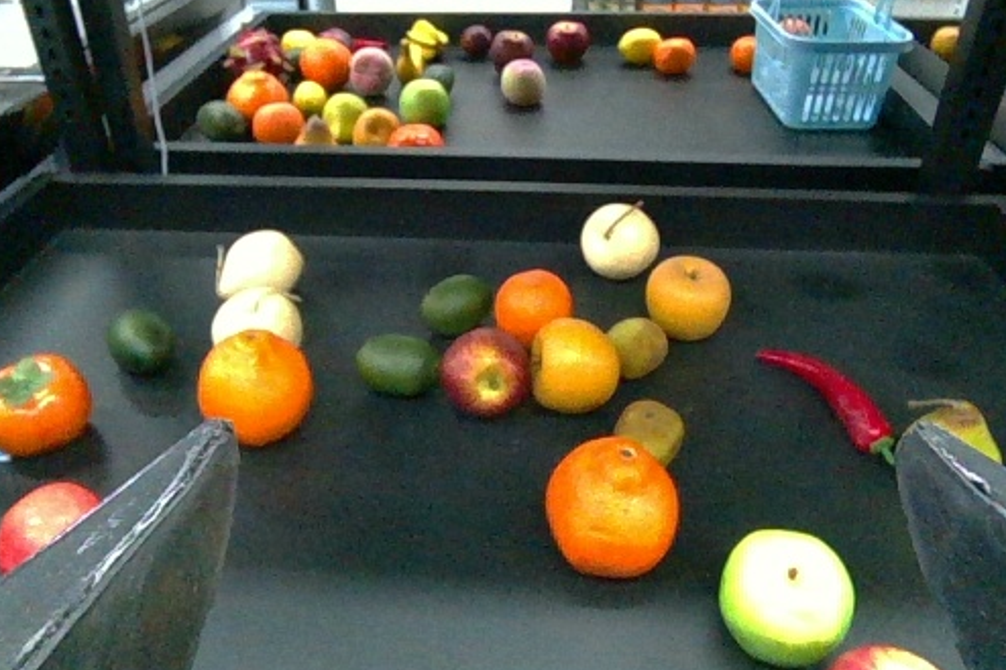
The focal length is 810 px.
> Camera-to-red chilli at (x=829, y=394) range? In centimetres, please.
approx. 74.7 cm
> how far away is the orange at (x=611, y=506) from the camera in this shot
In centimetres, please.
approx. 55.5 cm
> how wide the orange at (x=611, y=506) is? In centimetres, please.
approx. 9.7 cm
